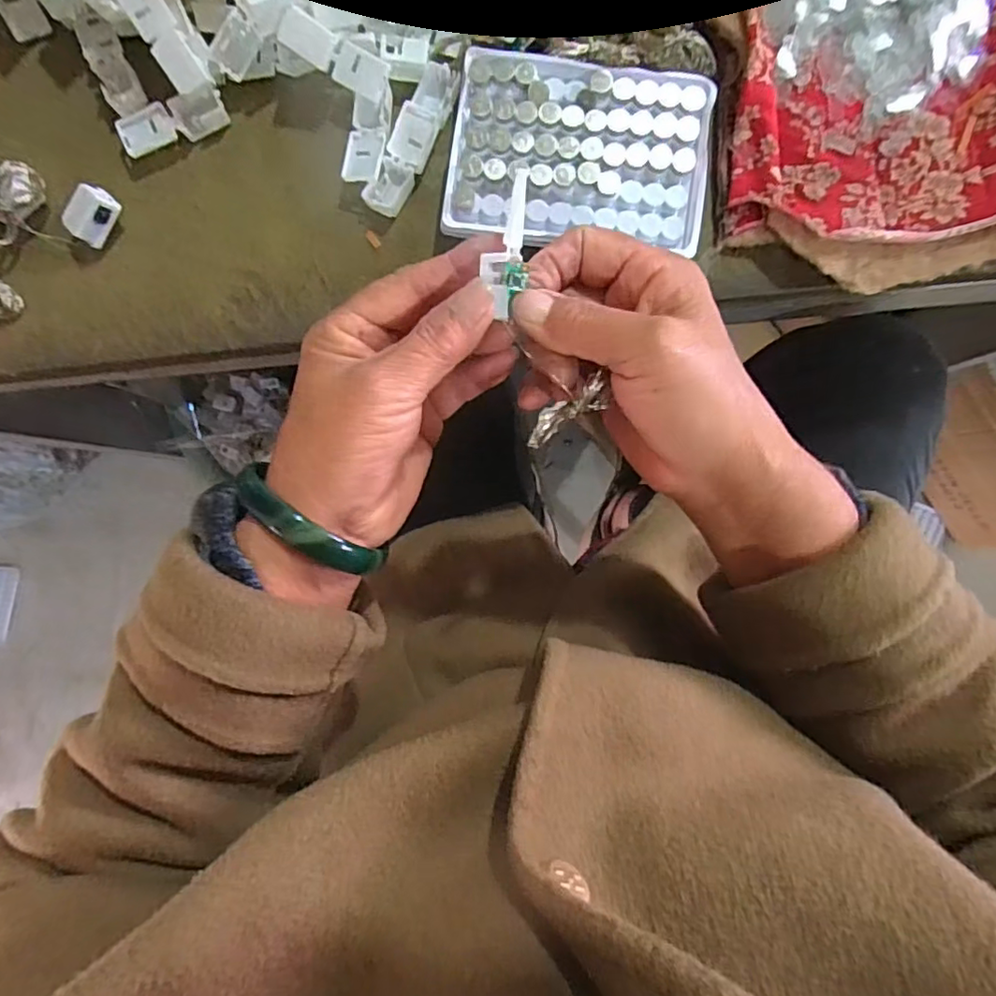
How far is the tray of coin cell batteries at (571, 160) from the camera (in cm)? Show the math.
Edge pixels: (452, 140), (708, 172)
Real size ≈ 13.3 cm
Apparent size = √((708 − 452)² + (172 − 140)²) = 258 px
Focal length ≈ 590 px
Depth = focal length × real size / apparent size = 590 × 13.3 / 258 = 30.4 cm
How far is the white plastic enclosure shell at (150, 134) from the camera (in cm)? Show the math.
Edge pixels: (121, 143), (173, 118)
Real size ≈ 3.0 cm
Apparent size = √((173 − 121)² + (143 − 118)²) = 58 px
Depth = focal length × real size / apparent size = 590 × 3.0 / 58 = 30.5 cm
